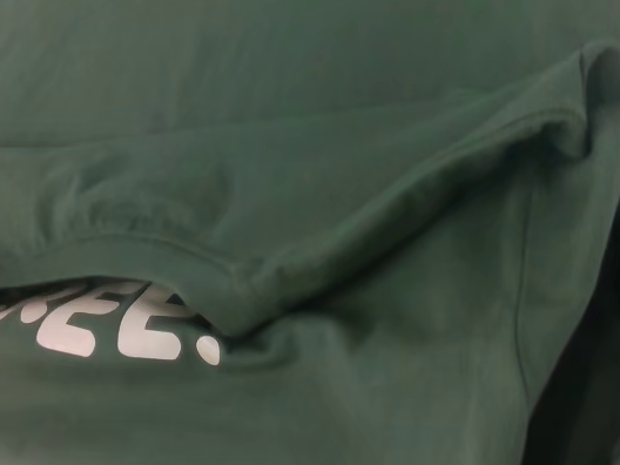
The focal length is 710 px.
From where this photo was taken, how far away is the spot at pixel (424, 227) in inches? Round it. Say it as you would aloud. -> Twelve inches.
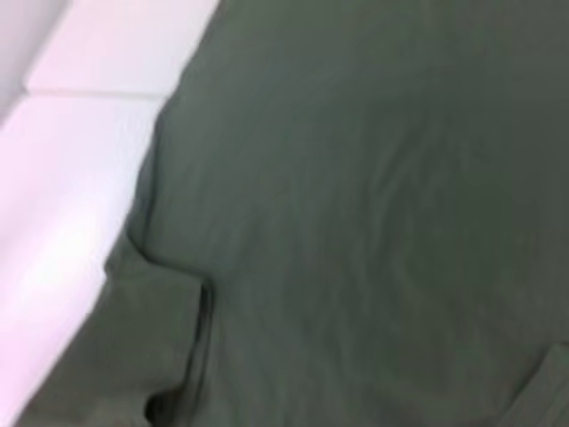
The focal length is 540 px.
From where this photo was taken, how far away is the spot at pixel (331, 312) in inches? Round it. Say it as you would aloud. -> Fourteen inches.
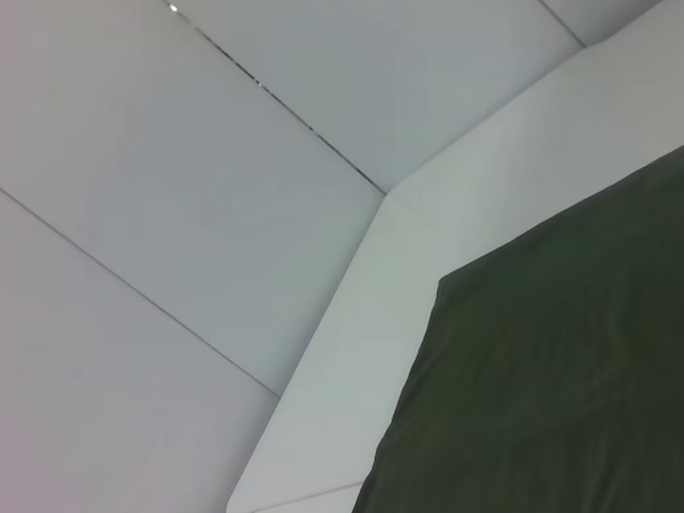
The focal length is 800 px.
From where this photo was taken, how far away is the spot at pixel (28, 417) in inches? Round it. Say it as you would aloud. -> Thirty-five inches.
